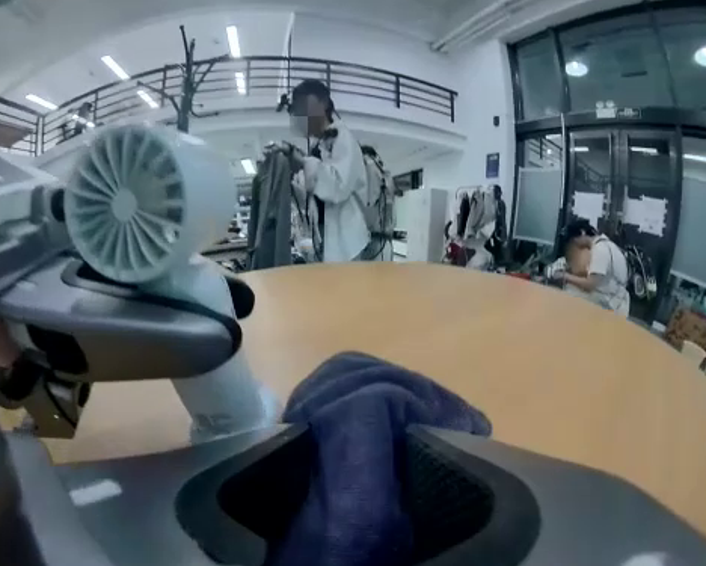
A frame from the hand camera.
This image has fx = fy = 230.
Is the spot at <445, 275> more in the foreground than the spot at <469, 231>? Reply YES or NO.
YES
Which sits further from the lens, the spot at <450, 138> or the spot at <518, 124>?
the spot at <450, 138>
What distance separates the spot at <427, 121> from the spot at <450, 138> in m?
0.49 metres
